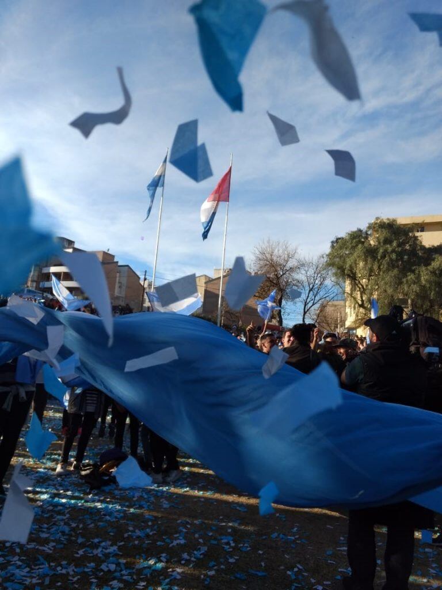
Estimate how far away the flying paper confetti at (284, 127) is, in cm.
197.3
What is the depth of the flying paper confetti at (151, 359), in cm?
256.6
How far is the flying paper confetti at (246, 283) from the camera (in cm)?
206.6
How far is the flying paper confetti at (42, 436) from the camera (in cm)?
331.2
